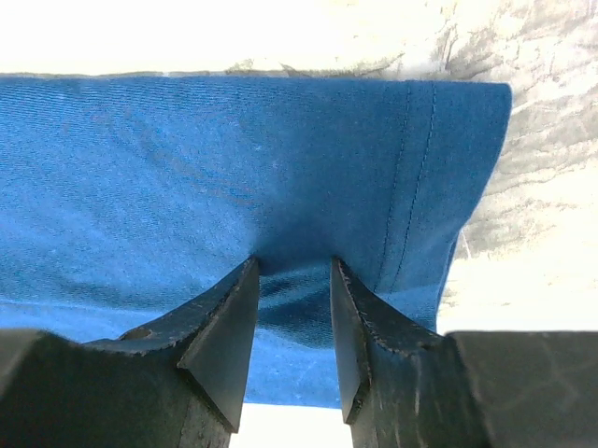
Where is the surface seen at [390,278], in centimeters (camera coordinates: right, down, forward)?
(3.2, 2.2, 14.2)

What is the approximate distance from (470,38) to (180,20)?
0.252ft

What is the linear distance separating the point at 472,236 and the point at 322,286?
6.1 cm

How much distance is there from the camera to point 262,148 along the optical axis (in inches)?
4.46

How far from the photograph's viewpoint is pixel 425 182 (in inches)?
4.54

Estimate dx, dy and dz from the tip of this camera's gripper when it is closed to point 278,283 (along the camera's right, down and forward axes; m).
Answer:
(-0.006, 0.007, 0.003)

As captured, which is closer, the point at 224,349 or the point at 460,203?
the point at 224,349

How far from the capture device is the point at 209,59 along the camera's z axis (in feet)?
0.339

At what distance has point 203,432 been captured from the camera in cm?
7.8

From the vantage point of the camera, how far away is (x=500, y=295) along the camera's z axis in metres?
0.154

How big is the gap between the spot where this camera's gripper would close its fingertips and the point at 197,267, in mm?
39

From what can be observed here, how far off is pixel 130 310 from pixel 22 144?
8.3 cm

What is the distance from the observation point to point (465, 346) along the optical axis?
33 mm

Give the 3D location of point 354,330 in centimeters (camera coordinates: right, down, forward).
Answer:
(1.0, 2.3, 7.9)

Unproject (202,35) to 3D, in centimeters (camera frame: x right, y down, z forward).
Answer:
(-2.9, -5.1, 10.0)

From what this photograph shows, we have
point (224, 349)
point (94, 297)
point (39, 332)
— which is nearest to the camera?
point (39, 332)

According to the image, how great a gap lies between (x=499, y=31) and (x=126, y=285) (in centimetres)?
16.3

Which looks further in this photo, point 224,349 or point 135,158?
point 135,158

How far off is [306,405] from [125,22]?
0.203 meters

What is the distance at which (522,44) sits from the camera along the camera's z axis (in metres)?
0.095

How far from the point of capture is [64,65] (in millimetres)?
108

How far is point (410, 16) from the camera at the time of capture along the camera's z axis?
9.3 cm

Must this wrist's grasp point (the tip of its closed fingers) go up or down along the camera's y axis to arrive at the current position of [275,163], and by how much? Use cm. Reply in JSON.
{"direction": "up", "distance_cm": 3.7}

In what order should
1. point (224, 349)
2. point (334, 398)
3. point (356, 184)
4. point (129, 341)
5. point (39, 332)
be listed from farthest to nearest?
point (334, 398)
point (356, 184)
point (224, 349)
point (129, 341)
point (39, 332)

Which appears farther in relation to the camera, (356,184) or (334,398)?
(334,398)

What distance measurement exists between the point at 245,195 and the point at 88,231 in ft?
0.223

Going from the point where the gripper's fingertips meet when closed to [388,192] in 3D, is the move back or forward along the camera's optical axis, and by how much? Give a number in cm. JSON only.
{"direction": "back", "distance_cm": 3.0}
